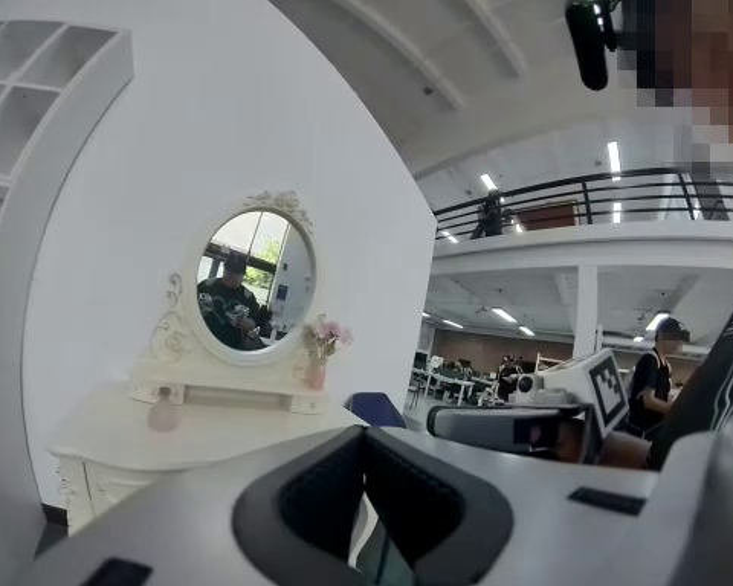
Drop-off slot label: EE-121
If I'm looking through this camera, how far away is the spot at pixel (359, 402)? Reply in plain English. About 109.7 cm.
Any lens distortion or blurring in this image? Yes, there's strong wide-angle distortion, and a patch at the top right is pixelated.
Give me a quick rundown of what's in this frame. The dark gripper jaws are in the foreground, facing an ornate off-white vanity against a white wall, with a mirror and some small pink items. To the right, the view opens into a large indoor workspace with people, desks and an upper level with a black railing. Part of a pale shelving unit shows at the left edge.
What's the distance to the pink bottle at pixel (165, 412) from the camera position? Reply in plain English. It's about 41.5 cm away.
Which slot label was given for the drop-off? The drop-off slot label is EE-121.
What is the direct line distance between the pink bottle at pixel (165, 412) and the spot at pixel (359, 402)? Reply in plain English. About 87.3 cm.
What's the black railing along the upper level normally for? Keeping people from falling off
